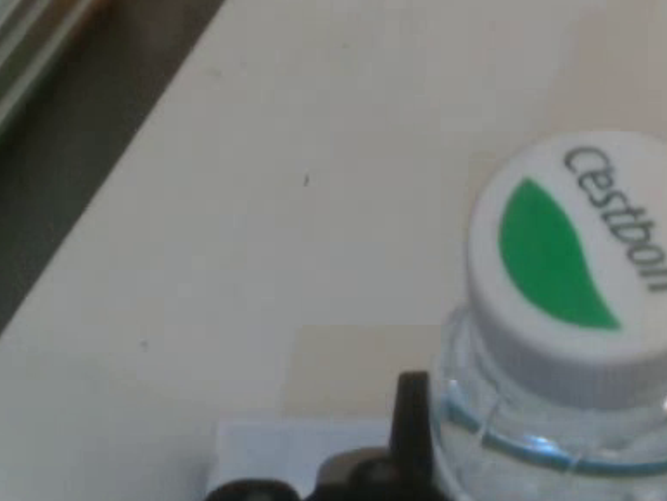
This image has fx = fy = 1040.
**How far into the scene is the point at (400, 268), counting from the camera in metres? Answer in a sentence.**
In camera coordinates, the point at (400, 268) has a depth of 0.460 metres.

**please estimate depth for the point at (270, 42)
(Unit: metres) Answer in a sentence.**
From where the picture was taken, the point at (270, 42) is about 0.532 metres away.

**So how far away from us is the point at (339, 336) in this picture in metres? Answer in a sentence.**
The distance between the lens and the point at (339, 336) is 0.450 metres.

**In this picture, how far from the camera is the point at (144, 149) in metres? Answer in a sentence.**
The point at (144, 149) sits 0.513 metres from the camera.

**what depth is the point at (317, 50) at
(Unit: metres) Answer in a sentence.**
The scene depth at the point at (317, 50) is 0.524 metres.

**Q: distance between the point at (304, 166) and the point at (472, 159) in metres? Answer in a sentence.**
In the real scene, the point at (304, 166) and the point at (472, 159) are separated by 0.079 metres, point to point.

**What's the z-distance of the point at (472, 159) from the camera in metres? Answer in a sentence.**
The distance from the camera to the point at (472, 159) is 0.479 metres.

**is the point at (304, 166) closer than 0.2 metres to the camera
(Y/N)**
N

